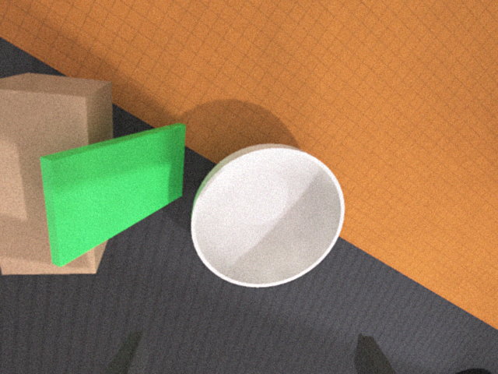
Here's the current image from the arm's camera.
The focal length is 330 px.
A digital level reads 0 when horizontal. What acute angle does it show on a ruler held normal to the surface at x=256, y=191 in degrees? 90 degrees
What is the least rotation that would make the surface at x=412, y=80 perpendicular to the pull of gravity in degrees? 0 degrees
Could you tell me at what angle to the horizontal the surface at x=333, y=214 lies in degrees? 83 degrees
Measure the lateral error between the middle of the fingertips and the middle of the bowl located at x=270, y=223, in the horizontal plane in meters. 0.030 m
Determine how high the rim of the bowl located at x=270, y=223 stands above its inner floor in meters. 0.037 m
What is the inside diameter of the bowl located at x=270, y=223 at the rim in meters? 0.090 m
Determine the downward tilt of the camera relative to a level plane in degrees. 64 degrees
